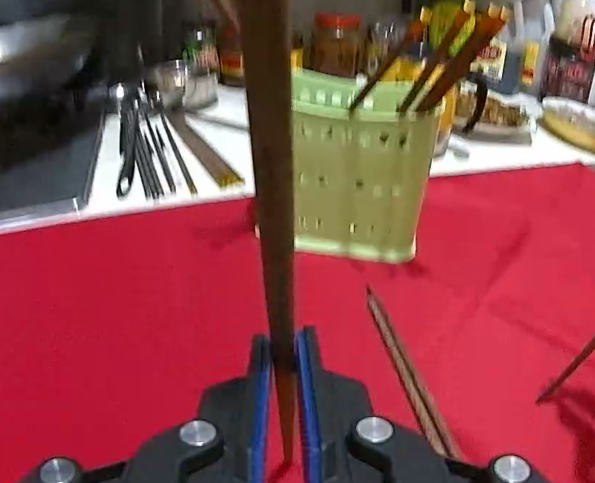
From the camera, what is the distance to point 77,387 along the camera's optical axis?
0.250 m

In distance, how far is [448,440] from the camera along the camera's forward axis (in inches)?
9.21

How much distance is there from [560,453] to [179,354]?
26.1 centimetres

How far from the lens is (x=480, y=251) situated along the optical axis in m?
0.390

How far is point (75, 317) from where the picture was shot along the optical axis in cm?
29.8

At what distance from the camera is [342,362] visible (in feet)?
0.937

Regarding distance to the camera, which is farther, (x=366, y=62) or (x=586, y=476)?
(x=366, y=62)

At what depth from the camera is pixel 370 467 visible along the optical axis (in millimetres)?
71

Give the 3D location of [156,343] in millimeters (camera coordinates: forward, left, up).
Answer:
(287, 95, -70)

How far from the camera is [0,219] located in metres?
0.384

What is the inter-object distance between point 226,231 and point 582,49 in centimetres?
81.8

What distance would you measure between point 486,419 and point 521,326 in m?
0.098

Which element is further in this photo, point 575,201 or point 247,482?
point 575,201

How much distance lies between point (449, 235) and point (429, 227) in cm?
2.2

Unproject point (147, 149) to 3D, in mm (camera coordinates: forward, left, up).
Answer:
(534, 190, 117)

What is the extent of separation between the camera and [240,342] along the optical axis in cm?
29.4

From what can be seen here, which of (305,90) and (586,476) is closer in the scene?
(586,476)

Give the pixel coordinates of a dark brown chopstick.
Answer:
(269, 159)
